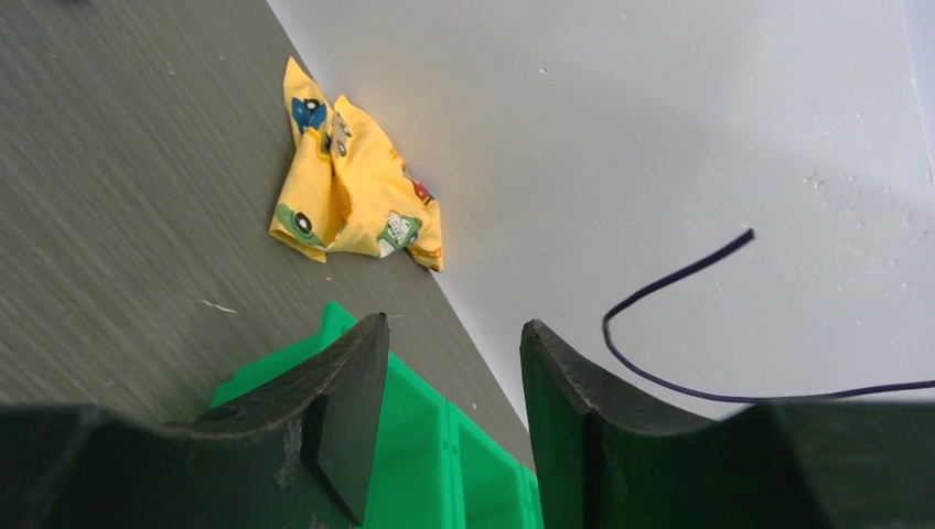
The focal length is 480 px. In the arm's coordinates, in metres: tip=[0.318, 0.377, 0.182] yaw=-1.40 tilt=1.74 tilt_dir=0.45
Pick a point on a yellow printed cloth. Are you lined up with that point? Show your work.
Yellow printed cloth: at (355, 206)
Spot straight below the gripper: (108, 492)
Gap right in the image ≈ 0.016 m
Gap up in the image ≈ 0.253 m
Image right, in the arm's axes = (cos(yaw), sin(yaw)) = (cos(-1.40), sin(-1.40)) = (0.170, -0.985)
Image up, in the arm's axes = (-sin(yaw), cos(yaw)) = (0.985, 0.170)
Move = gap right × image right + gap up × image up = 0.016 × (0.170, -0.985) + 0.253 × (0.985, 0.170) = (0.252, 0.027) m
Goal = tip + move = (0.318, 0.377) + (0.252, 0.027) = (0.570, 0.404) m
Length of the move = √(0.252² + 0.027²) = 0.253 m
Lined up (within 0.02 m)? 0.253 ≥ 0.02, so no
